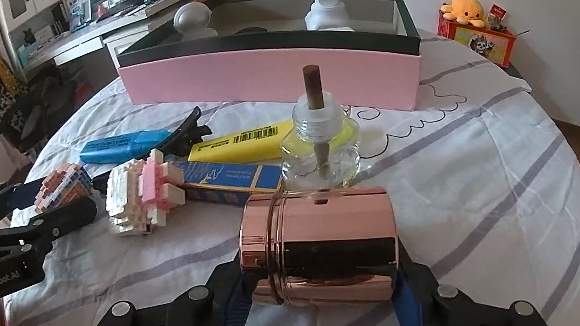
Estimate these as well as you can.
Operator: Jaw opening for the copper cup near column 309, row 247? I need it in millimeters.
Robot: 54 mm
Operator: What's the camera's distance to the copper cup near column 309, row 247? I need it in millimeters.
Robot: 89 mm.
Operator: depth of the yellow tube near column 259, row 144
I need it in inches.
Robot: That's 6.4 in.
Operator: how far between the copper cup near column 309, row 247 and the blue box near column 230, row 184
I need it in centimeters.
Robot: 7.2 cm
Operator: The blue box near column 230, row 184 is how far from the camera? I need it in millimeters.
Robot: Depth: 142 mm.
